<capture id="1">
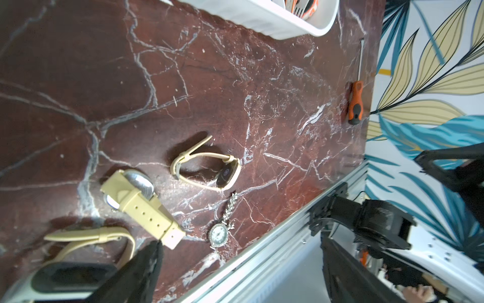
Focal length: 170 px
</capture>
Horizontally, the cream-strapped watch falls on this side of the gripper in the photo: left
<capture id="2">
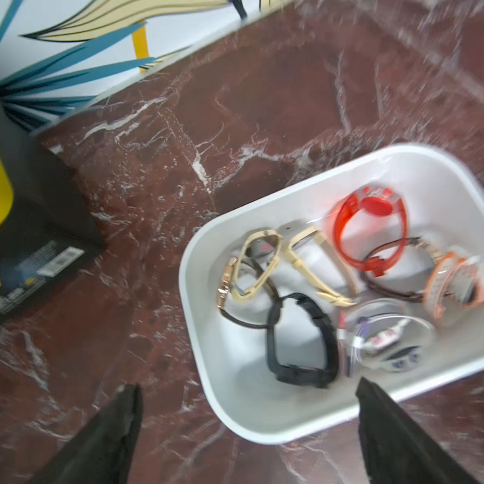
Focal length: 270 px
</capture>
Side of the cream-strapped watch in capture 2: right.
